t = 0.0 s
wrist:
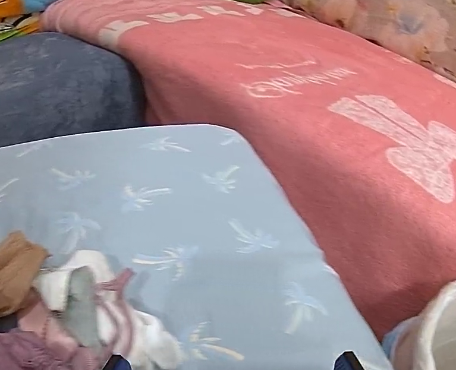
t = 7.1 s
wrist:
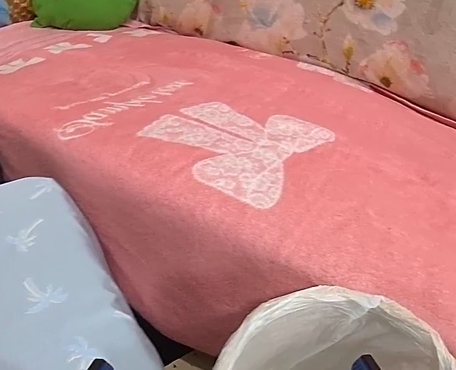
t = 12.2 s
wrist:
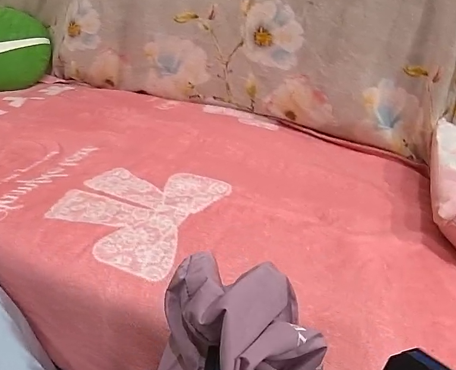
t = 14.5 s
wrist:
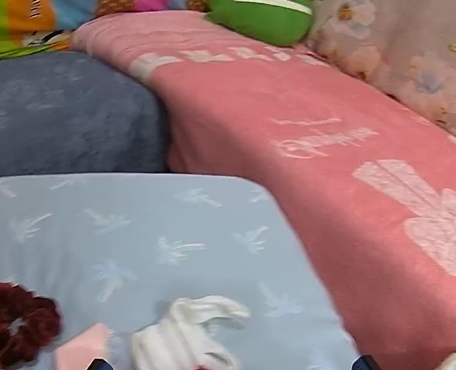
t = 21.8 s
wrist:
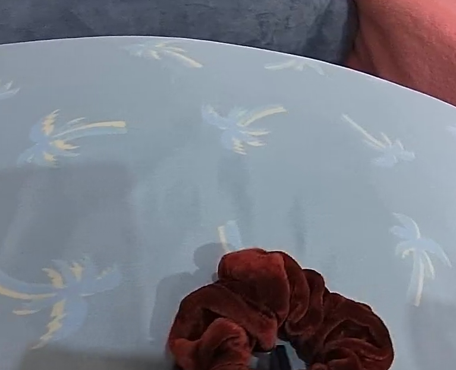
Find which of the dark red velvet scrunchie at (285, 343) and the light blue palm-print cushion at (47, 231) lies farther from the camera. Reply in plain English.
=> The light blue palm-print cushion is farther.
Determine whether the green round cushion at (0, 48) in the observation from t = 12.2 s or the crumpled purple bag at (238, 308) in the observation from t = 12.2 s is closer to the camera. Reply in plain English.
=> That would be the crumpled purple bag.
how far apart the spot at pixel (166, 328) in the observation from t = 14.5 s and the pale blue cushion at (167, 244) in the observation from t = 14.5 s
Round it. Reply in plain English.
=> My estimate is 11 cm.
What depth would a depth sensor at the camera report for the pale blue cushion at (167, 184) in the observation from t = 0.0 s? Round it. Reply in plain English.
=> I'd estimate 39 cm.
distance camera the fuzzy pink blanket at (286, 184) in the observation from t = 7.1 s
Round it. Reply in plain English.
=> It's about 44 cm away.
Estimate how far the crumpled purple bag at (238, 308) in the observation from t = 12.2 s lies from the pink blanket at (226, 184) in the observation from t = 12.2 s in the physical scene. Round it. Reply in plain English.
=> Estimated: 53 cm.
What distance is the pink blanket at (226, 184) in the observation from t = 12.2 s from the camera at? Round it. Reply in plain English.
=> Roughly 64 cm.
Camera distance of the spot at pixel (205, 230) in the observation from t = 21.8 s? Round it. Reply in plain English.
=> It's 15 cm away.
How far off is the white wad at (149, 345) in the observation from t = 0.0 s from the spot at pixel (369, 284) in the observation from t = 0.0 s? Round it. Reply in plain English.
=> About 32 cm.
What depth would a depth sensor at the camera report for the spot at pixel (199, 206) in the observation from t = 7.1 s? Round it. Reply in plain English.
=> It's 39 cm away.
